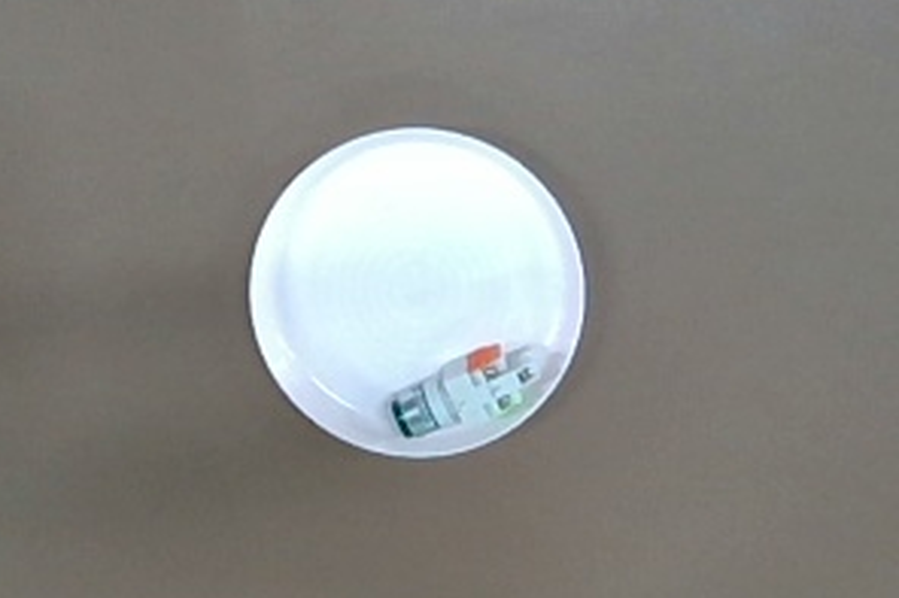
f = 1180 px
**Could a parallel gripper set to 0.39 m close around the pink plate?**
Yes

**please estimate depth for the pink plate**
Around 0.662 m

